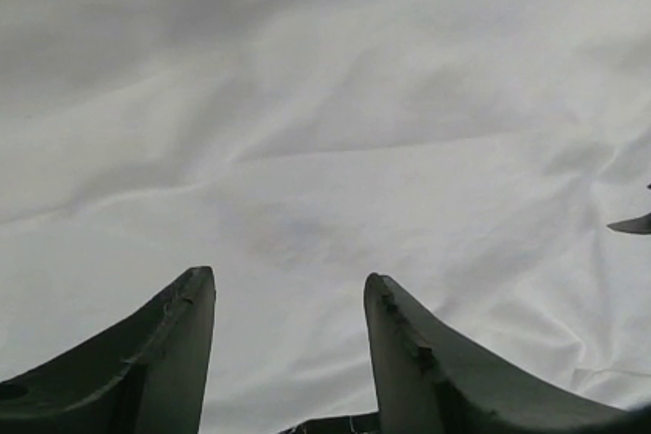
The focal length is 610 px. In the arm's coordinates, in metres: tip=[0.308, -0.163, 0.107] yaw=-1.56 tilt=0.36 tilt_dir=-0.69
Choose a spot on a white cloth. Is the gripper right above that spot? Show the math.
White cloth: pixel (300, 61)
Going straight down, the gripper lands at: (236, 125)
Offset right in the picture ≈ 0.024 m
Offset up in the picture ≈ 0.023 m
Picture right, in the arm's axes = (cos(yaw), sin(yaw)) = (cos(-1.56), sin(-1.56)) = (0.011, -1.000)
Picture up, in the arm's axes = (-sin(yaw), cos(yaw)) = (1.000, 0.011)
Move = offset right * picture right + offset up * picture up = 0.024 * (0.011, -1.000) + 0.023 * (1.000, 0.011) = (0.023, -0.024) m
Target = tip + move = (0.308, -0.163) + (0.023, -0.024) = (0.331, -0.187) m
Length of the move = sqrt(0.023^2 + (-0.024)^2) = 0.033 m
Lined up (within 0.02 m)? 0.033 >= 0.02, so no
